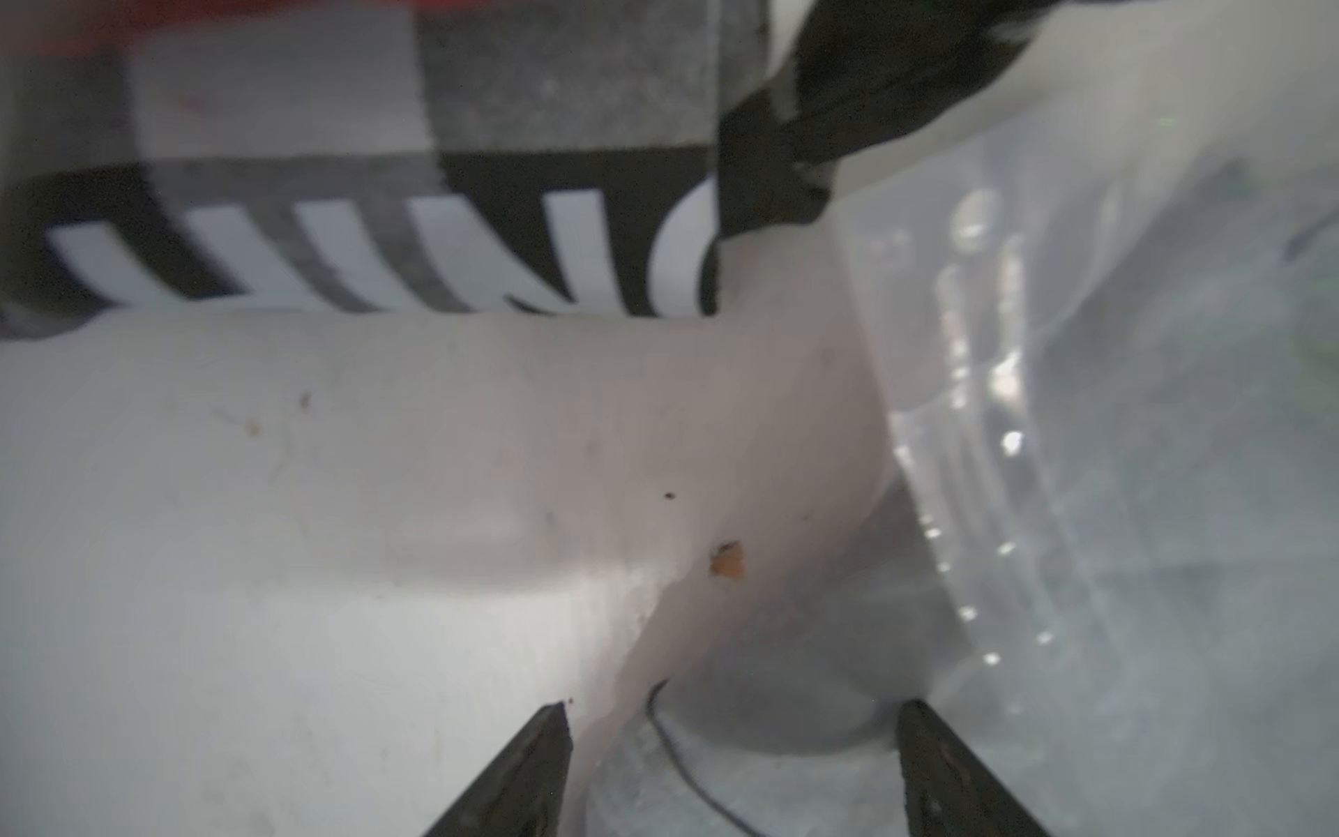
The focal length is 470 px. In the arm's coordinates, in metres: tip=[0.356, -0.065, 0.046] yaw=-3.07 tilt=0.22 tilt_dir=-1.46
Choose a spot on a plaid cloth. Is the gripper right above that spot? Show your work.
Plaid cloth: at (341, 155)
Spot straight below the gripper: (686, 630)
Gap right in the image ≈ -0.045 m
Gap up in the image ≈ 0.089 m
Image right, in the arm's axes = (cos(yaw), sin(yaw)) = (cos(-3.07), sin(-3.07)) = (-0.997, -0.072)
Image up, in the arm's axes = (-sin(yaw), cos(yaw)) = (0.072, -0.997)
Move = gap right * image right + gap up * image up = -0.045 * (-0.997, -0.072) + 0.089 * (0.072, -0.997) = (0.051, -0.085) m
Goal = tip + move = (0.356, -0.065) + (0.051, -0.085) = (0.407, -0.150) m
Distance to move = sqrt(0.051^2 + (-0.085)^2) = 0.099 m
Lined up (within 0.02 m)? 0.099 >= 0.02, so no
